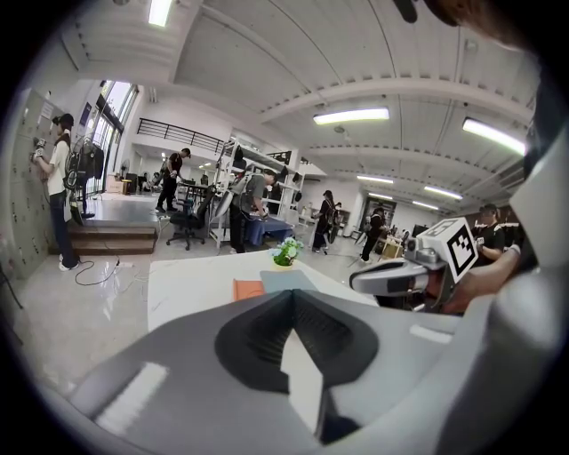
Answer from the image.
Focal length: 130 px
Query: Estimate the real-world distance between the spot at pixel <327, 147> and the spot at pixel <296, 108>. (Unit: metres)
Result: approx. 1.89 m
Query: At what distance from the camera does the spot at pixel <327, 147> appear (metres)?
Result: approx. 3.51 m
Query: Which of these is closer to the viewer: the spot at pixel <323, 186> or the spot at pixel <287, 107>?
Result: the spot at pixel <287, 107>
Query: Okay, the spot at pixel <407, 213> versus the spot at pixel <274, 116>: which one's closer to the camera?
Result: the spot at pixel <274, 116>
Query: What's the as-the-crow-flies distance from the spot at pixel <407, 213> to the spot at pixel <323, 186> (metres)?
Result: approx. 4.01 m
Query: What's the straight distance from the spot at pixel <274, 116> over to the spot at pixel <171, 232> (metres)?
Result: approx. 3.06 m
